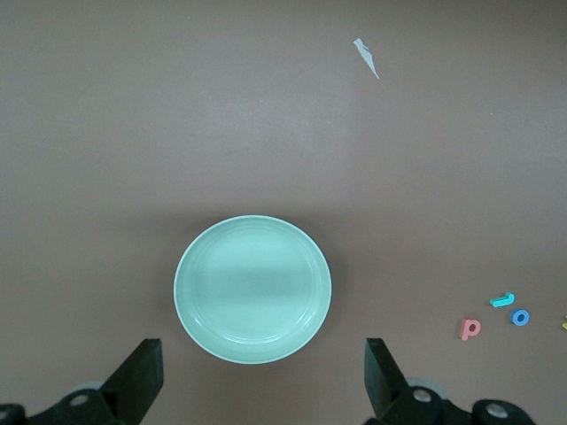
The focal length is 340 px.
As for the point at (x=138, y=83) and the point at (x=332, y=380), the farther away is the point at (x=332, y=380).
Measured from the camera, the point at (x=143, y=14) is 0.396 metres away.
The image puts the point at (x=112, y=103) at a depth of 0.408 metres.
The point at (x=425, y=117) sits 0.442 metres from the camera.
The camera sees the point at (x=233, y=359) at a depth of 0.443 metres.
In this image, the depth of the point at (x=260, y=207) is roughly 0.443 metres.
